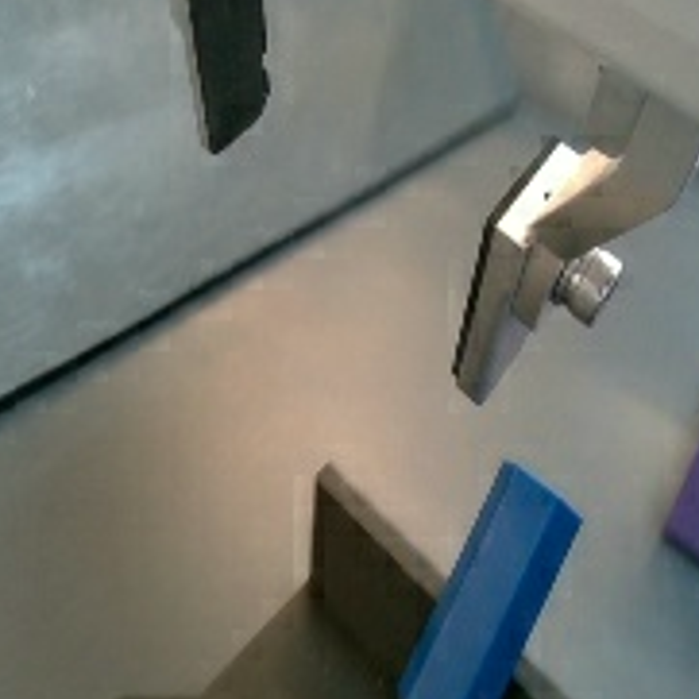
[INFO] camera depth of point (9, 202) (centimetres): 27.9
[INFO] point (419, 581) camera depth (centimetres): 17.8
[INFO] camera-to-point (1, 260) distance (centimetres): 27.2
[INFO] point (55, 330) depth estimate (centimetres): 28.1
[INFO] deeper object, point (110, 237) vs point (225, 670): point (110, 237)
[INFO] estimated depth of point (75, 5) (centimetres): 31.9
